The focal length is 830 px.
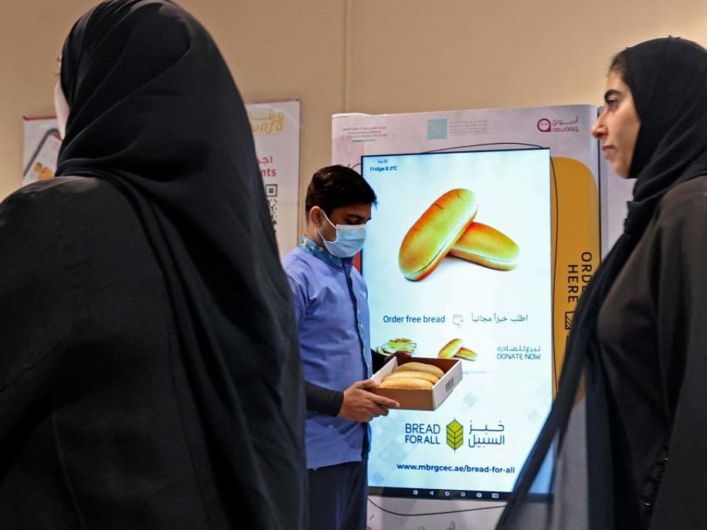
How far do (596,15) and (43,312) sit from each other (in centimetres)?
327

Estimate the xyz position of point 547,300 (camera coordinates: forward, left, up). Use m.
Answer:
(3.37, -0.79, -0.15)

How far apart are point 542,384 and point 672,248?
2053mm

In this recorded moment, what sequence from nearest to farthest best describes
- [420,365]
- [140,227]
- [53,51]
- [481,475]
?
1. [140,227]
2. [420,365]
3. [481,475]
4. [53,51]

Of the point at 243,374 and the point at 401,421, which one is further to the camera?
the point at 401,421

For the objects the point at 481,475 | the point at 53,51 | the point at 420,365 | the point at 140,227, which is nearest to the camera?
the point at 140,227

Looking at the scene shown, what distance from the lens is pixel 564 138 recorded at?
3.41m

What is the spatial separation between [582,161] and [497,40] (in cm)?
72

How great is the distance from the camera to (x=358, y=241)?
2793 millimetres

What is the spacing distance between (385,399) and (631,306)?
1219mm

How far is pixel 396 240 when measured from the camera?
3525 mm

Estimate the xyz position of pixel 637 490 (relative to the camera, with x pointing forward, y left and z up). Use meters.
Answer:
(1.37, -0.47, -0.37)

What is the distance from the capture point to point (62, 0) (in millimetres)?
4245

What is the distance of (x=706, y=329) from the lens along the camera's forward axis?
1256 millimetres

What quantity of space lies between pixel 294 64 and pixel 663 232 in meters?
2.80

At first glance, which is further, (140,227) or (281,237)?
(281,237)

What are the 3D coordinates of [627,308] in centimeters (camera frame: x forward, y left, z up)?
(143, -47, -7)

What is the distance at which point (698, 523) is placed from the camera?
3.96ft

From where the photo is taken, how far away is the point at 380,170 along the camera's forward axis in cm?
356

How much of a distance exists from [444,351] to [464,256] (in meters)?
0.41

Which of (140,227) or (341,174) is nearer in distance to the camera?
(140,227)

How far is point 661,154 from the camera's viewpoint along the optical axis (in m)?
1.52

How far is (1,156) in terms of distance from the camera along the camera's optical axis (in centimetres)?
427
